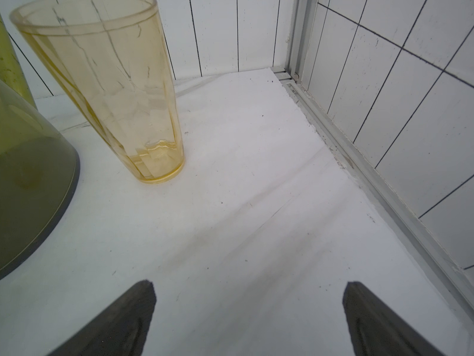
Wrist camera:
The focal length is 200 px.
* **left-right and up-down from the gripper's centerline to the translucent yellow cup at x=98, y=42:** left: 91 millimetres and up: 102 millimetres
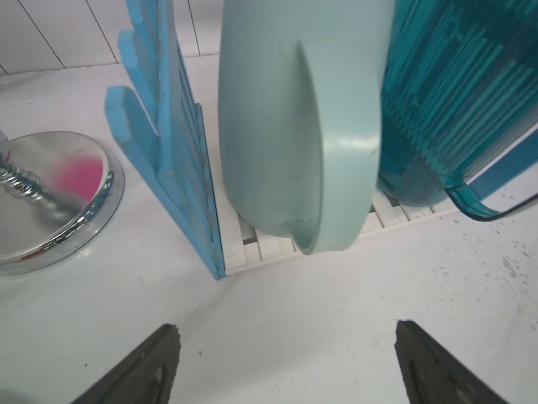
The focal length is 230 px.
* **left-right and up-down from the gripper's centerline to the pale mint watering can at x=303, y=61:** right: 11 millimetres and up: 94 millimetres
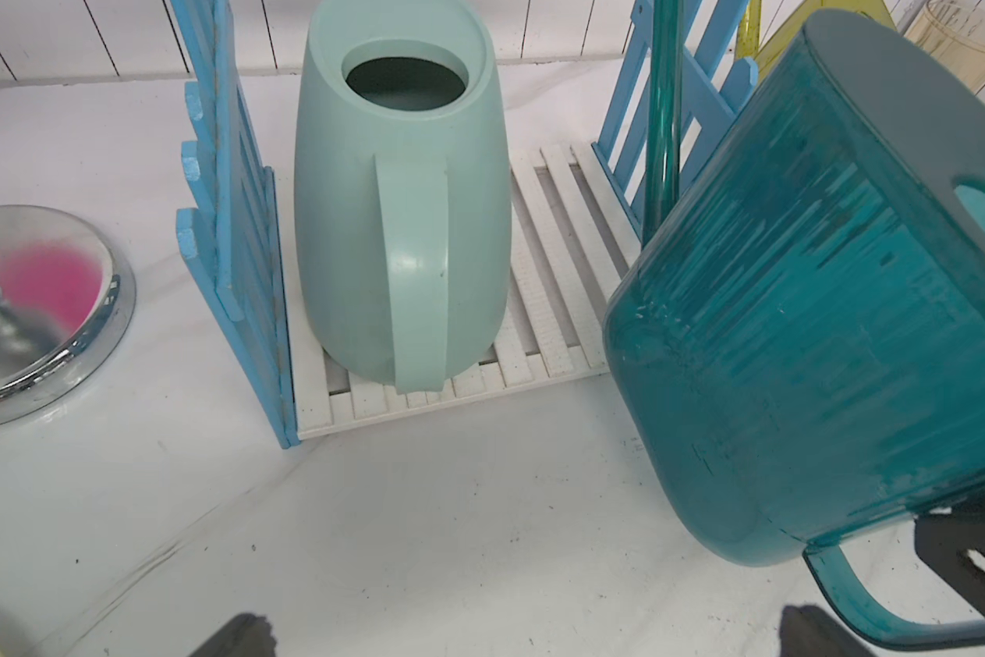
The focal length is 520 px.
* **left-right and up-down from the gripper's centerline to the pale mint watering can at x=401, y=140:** left: 40 millimetres and up: 56 millimetres
